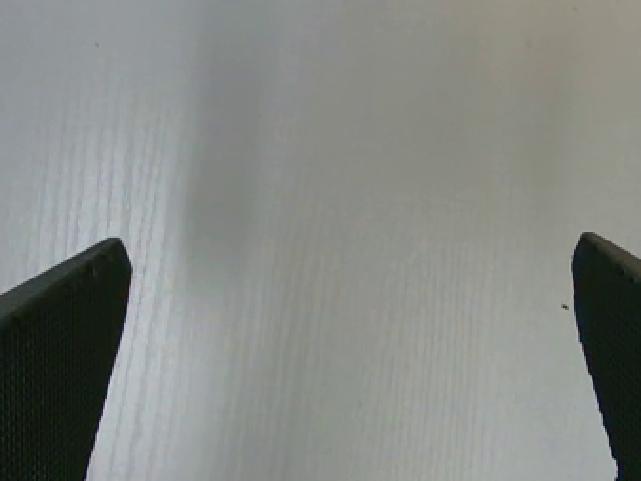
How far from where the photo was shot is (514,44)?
30.7cm

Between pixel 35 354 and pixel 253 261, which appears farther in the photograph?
pixel 253 261

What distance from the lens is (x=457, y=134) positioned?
0.308 m

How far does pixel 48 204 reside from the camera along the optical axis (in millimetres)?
292

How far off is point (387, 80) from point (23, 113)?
0.144m

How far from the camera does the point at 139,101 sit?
293mm

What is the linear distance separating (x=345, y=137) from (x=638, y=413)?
0.669 ft

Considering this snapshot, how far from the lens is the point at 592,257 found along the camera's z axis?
134mm

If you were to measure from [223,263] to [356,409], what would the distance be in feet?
0.266

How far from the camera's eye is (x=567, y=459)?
32.6cm

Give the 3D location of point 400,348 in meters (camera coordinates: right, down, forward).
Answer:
(0.033, 0.044, 0.314)

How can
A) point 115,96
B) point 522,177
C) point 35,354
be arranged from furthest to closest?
1. point 522,177
2. point 115,96
3. point 35,354

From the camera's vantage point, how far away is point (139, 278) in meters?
0.299

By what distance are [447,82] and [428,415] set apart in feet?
0.456

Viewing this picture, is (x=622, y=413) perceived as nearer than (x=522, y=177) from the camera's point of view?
Yes

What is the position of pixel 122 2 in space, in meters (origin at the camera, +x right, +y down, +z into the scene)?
(-0.078, -0.094, 0.288)

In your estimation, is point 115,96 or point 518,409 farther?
point 518,409

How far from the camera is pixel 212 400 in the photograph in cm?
30.7

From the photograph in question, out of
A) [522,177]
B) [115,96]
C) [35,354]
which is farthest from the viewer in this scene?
[522,177]

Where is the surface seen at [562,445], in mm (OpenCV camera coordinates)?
(104, 88, 326)

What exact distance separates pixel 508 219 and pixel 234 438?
14.3 cm

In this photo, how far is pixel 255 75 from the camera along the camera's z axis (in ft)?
0.973

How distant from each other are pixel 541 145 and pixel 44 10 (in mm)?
209
